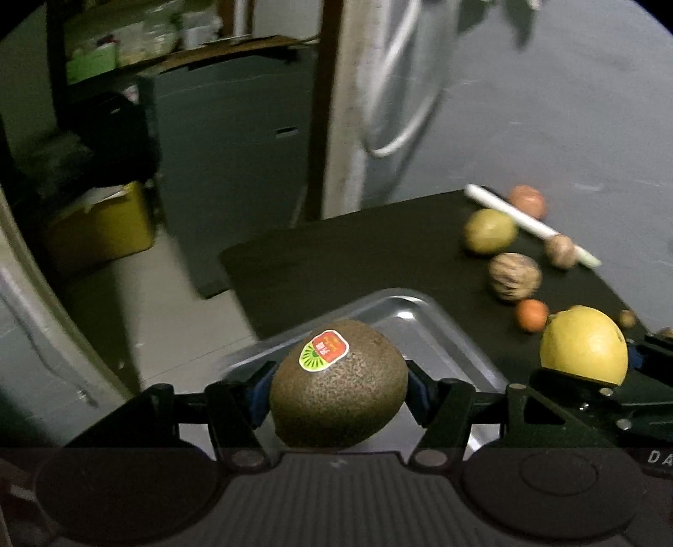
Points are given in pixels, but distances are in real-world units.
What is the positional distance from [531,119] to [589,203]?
16.6 cm

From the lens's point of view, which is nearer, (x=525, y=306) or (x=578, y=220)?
(x=525, y=306)

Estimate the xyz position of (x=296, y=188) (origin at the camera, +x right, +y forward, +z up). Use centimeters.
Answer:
(-16.3, 109.0, 38.0)

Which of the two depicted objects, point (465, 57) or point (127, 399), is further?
point (127, 399)

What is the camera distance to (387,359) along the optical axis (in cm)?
12.8

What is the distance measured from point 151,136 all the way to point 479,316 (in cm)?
99.1

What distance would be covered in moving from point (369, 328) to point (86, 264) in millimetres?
1613

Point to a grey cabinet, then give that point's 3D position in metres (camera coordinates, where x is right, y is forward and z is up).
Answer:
(236, 147), at (-0.319, 0.836, 0.438)

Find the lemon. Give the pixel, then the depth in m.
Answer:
(585, 345), 0.123 m

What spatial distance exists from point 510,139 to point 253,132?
0.727 m

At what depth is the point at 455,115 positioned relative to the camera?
50.6 centimetres

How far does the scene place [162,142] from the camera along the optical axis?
2.215 ft

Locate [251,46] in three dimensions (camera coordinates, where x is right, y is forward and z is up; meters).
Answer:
(-0.249, 0.637, 0.681)

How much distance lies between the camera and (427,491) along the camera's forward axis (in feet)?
0.157

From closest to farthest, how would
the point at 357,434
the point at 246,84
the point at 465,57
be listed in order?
the point at 357,434, the point at 465,57, the point at 246,84

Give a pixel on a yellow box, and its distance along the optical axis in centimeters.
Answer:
(101, 227), 107.3 centimeters

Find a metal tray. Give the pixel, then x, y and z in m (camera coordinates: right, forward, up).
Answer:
(421, 312), at (0.069, 0.265, -0.017)

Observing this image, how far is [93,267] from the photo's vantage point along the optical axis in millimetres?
1199

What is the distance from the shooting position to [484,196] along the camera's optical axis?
430 millimetres

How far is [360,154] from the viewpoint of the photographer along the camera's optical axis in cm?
64.2

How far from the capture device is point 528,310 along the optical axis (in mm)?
265

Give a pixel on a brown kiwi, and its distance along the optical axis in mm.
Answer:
(339, 385), 117 mm
